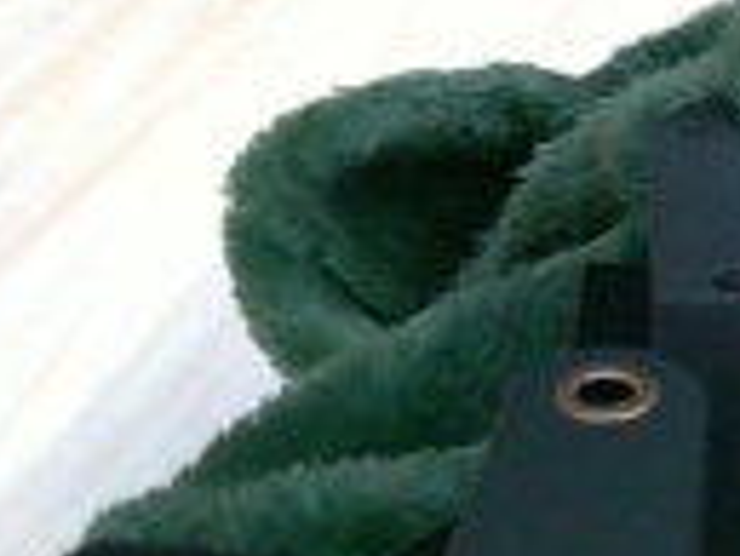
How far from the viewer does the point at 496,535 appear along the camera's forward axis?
2.45 inches

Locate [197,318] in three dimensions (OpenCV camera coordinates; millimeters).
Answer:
(-42, 9, 349)

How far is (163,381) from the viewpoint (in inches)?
13.42

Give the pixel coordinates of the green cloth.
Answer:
[450,209]

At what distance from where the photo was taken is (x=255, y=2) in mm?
410

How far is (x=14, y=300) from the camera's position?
357 mm

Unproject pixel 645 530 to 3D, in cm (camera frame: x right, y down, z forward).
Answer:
(1.3, 1.2, 6.1)

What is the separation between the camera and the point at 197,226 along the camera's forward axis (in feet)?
1.20

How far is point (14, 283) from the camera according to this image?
0.36 metres

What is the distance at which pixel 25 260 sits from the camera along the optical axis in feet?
1.19

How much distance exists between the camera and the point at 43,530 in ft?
1.06
